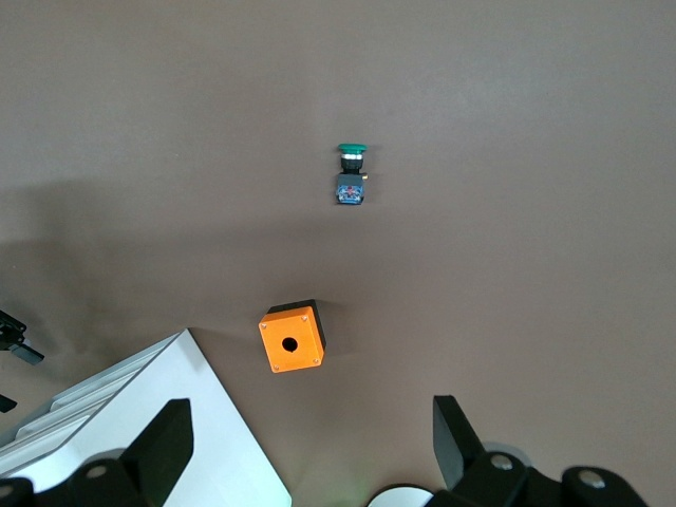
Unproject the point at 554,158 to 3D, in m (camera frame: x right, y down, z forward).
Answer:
(0.278, -0.125, 0.528)

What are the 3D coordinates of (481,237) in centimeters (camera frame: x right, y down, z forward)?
(19.4, -2.5, 56.2)

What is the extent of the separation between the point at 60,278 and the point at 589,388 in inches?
32.65

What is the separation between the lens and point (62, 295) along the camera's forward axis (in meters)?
0.649

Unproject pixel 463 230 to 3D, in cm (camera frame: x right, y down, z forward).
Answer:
(16.9, -3.4, 56.3)

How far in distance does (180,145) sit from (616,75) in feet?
1.886

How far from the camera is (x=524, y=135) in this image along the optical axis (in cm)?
52.5

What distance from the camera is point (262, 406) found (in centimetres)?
66.2

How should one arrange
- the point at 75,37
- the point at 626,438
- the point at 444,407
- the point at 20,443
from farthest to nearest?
the point at 626,438 → the point at 75,37 → the point at 20,443 → the point at 444,407

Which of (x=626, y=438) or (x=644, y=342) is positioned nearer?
(x=644, y=342)

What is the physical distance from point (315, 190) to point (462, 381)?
1.180 ft

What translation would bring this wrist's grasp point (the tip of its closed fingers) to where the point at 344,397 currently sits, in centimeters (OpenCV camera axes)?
(1.8, 16.5, 47.9)

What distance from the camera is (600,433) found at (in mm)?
613

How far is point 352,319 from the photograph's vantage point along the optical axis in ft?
2.004

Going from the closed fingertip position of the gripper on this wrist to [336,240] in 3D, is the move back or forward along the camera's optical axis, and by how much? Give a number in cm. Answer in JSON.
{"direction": "forward", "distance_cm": 42.1}

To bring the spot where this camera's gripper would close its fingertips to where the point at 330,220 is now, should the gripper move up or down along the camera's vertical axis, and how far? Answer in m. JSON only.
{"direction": "up", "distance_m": 0.109}

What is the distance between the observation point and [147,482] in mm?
115

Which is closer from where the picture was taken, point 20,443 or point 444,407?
point 444,407

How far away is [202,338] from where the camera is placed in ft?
2.109

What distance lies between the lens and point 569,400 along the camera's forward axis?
1.989ft

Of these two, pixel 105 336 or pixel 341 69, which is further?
pixel 105 336

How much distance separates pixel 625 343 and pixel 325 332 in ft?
1.415

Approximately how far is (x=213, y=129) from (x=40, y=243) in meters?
0.338

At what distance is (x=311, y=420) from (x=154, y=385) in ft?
0.852

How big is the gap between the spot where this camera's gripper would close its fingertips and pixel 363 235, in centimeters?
42.6

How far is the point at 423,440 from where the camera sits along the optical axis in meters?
0.648

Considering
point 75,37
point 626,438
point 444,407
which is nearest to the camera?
point 444,407
